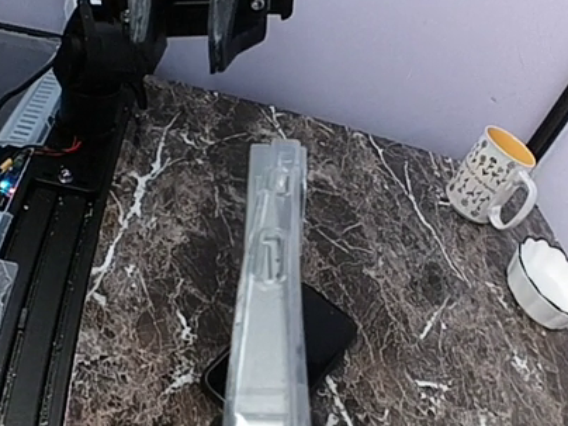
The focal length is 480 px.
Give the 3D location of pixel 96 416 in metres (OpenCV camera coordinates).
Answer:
(-0.127, 0.142, 0.294)

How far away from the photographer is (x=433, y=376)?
43.5 centimetres

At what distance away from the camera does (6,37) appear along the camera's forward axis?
0.563 meters

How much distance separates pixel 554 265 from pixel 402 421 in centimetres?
37.7

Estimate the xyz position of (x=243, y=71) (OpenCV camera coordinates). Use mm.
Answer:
(-60, -214, 704)

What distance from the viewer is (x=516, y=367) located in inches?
19.02

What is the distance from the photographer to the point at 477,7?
0.662 m

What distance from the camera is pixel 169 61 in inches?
26.03

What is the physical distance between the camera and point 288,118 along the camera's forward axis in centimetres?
67.7

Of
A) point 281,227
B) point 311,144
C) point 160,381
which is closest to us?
point 281,227

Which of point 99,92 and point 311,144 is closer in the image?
point 99,92

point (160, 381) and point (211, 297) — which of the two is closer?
point (160, 381)

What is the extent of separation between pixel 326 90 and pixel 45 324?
0.559 metres

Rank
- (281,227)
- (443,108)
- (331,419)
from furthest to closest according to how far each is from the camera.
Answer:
(443,108), (331,419), (281,227)

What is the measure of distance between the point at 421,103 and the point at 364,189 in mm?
258

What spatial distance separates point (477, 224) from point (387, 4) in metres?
0.346

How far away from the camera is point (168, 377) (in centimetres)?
33.9

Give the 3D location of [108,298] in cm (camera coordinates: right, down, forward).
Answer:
(-14.0, 7.0, 36.6)

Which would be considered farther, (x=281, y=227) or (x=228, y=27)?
(x=228, y=27)

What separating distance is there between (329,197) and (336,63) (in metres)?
0.250

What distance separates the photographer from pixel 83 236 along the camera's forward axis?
400 mm

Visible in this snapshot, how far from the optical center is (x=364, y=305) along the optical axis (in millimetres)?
468

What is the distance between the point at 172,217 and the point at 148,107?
0.186m
